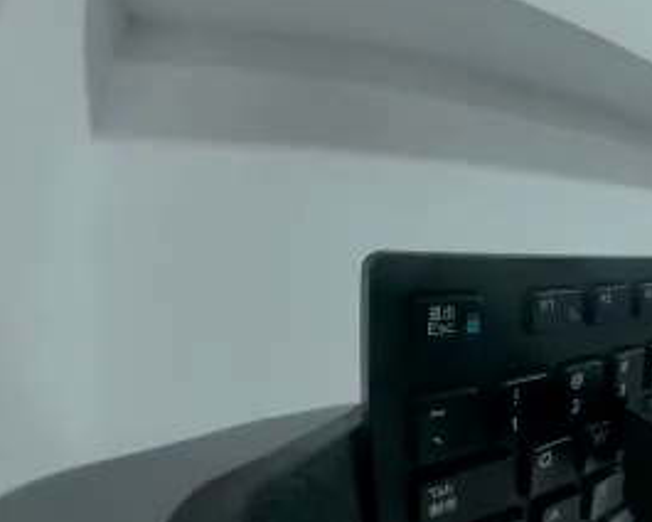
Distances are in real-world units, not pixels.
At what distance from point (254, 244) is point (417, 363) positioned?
340mm

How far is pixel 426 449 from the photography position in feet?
0.282

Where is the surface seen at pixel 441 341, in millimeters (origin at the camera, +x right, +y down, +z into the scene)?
(26, 20, 87)

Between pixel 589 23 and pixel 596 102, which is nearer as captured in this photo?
pixel 589 23

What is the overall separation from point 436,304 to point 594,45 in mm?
509

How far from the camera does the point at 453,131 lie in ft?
1.512

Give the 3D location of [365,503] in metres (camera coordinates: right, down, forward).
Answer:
(0.005, 0.062, 0.092)

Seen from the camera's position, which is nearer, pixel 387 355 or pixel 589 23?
pixel 387 355

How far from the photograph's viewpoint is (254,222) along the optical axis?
41.4 centimetres

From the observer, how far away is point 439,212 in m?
0.443

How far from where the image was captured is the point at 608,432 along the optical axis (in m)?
0.084

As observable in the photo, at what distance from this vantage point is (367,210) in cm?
43.2

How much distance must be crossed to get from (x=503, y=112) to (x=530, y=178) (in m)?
0.111

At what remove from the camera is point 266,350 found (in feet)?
1.305

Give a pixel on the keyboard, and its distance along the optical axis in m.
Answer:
(532, 405), 0.086 m

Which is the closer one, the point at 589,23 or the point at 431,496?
the point at 431,496

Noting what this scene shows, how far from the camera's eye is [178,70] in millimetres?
420

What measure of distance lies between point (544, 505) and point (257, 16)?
19.71 inches
